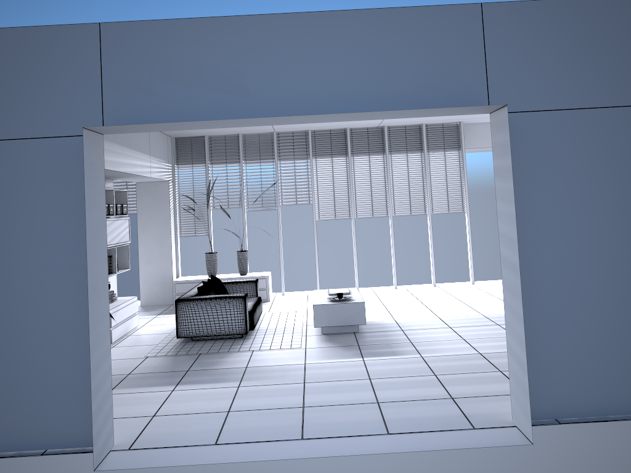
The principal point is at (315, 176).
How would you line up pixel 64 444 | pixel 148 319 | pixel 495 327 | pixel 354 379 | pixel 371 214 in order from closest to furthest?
pixel 64 444 → pixel 354 379 → pixel 495 327 → pixel 148 319 → pixel 371 214

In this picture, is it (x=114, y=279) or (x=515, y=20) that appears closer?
(x=515, y=20)

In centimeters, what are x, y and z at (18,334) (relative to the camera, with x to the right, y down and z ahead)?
(-212, 113, 388)

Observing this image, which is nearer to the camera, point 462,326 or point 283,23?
point 283,23

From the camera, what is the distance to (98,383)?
3638 mm

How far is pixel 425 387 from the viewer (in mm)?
4681

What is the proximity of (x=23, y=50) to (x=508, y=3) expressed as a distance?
142 inches

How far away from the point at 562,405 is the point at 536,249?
1125mm

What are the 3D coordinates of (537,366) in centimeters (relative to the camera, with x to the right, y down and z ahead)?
(159, 137, 390)

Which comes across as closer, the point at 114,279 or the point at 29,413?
the point at 29,413

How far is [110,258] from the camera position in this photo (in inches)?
308

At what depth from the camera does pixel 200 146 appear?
33.9 ft

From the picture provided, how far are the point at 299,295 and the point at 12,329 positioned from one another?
6439 mm

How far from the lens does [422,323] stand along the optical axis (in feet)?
23.5

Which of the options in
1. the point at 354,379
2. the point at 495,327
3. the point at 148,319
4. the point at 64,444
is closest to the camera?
the point at 64,444

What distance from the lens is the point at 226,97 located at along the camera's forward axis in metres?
3.99

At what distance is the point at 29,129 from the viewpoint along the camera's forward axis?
13.0 ft

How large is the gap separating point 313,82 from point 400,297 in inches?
235

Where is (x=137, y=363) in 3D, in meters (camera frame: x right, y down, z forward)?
(-1.96, 2.06, 5.98)

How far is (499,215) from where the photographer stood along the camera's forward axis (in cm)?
391

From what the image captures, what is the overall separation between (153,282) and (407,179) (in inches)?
198

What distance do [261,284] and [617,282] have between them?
253 inches

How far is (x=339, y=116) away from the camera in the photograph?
3755mm
